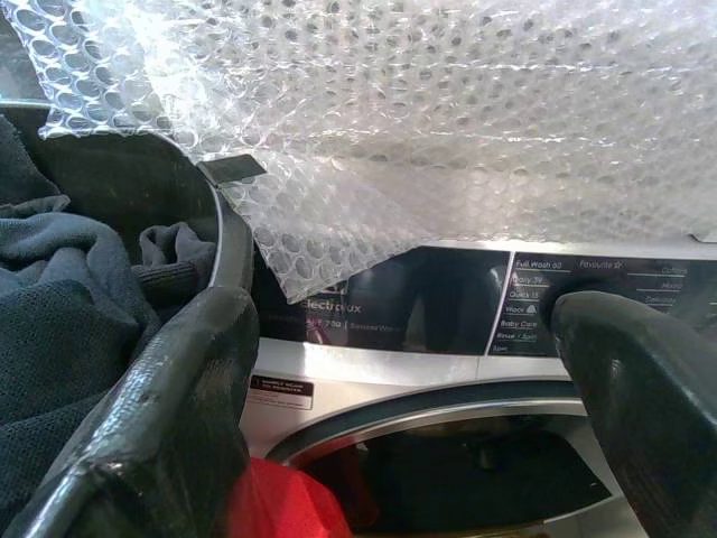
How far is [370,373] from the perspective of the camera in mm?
301

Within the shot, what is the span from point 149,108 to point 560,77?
0.455 feet

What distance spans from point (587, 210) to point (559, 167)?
0.036m

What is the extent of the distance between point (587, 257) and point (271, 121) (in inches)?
6.61

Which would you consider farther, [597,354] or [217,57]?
[217,57]

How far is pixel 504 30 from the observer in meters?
0.142

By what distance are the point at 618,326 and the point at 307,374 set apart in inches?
9.22

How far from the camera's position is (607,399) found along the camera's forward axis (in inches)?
3.18

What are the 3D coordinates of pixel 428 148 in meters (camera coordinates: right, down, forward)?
(0.025, -0.046, 0.175)

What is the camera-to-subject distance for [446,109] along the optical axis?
0.161 meters

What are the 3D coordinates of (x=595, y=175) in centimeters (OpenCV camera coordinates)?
(9.7, -3.9, 19.0)

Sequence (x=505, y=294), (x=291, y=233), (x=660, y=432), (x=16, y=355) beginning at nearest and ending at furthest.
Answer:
1. (x=660, y=432)
2. (x=16, y=355)
3. (x=291, y=233)
4. (x=505, y=294)

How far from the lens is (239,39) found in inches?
5.62

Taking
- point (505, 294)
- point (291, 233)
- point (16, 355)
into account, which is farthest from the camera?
point (505, 294)

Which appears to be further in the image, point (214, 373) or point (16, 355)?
point (16, 355)

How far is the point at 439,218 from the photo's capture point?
21.3 cm

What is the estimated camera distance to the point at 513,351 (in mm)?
303

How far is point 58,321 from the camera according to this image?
11.6 centimetres

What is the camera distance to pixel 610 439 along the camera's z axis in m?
0.080

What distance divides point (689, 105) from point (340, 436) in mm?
271

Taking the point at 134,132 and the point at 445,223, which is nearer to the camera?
the point at 134,132

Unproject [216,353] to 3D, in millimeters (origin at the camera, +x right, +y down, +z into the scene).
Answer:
(-23, 14, 73)

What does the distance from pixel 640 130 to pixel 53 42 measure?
202 millimetres
